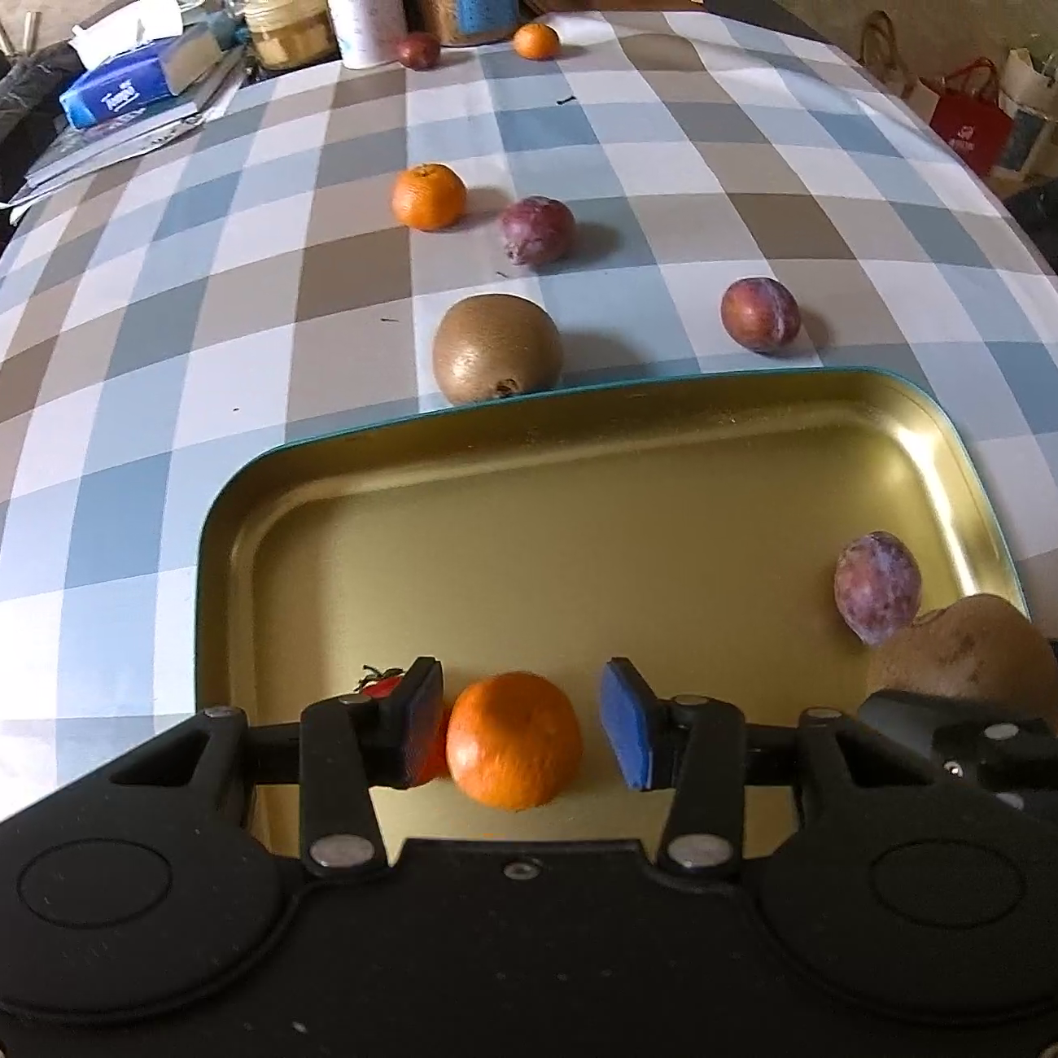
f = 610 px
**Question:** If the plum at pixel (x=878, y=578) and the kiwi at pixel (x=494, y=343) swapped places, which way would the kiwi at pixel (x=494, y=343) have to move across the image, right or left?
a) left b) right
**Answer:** b) right

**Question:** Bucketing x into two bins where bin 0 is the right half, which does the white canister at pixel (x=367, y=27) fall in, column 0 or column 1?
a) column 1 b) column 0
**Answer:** a) column 1

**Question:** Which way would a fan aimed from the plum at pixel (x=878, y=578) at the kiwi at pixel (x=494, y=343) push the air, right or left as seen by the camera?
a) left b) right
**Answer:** a) left

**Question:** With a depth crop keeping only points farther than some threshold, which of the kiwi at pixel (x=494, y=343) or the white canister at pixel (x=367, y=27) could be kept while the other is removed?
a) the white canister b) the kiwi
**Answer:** a) the white canister

